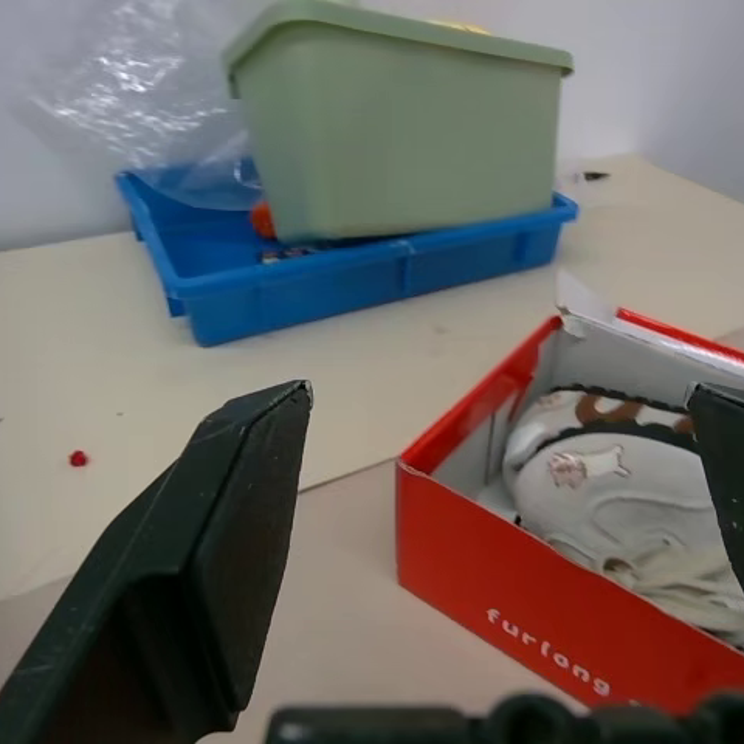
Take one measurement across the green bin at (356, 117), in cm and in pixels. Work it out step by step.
Actual size ≈ 26.3 cm
Edge pixels: (247, 123), (557, 106)
Size in pixels = √((557 - 247)² + (123 - 106)²) = 310 px
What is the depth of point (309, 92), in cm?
40.9
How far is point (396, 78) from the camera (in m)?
0.441
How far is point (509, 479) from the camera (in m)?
0.319
